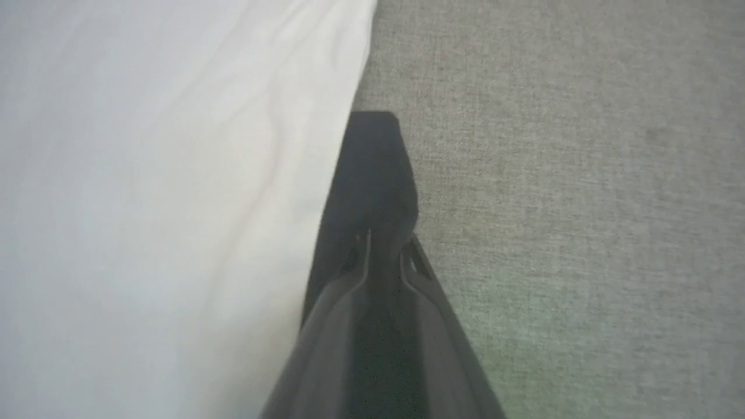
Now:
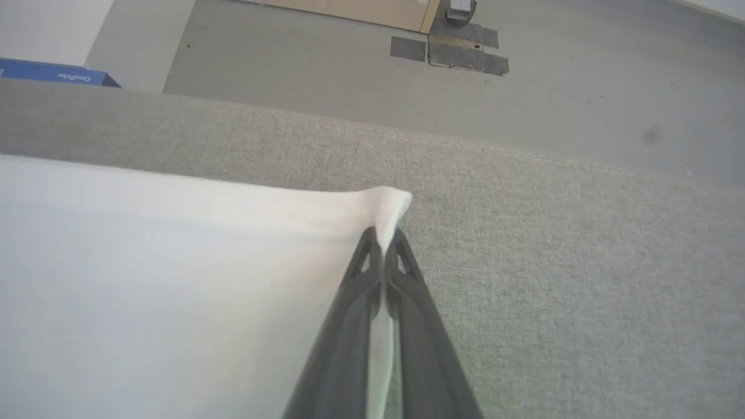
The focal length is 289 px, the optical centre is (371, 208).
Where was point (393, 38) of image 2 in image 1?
out of view
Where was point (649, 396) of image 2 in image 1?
[665, 57]
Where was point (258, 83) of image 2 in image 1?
out of view
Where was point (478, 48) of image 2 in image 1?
out of view
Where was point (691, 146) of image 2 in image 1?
out of view
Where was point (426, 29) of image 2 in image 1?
out of view
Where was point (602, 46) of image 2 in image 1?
out of view
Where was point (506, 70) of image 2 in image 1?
out of view
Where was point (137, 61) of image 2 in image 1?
out of view
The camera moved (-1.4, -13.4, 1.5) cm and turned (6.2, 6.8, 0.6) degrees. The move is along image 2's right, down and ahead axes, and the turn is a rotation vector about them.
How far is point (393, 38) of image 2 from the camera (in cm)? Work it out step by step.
Same point in image 1: out of view, so can't triangulate
Estimated depth ≈ 60.3 cm
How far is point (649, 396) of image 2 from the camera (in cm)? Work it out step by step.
Same point in image 1: (665, 57)
Lens distortion: too large to triangulate
Estimated depth ≈ 12.0 cm
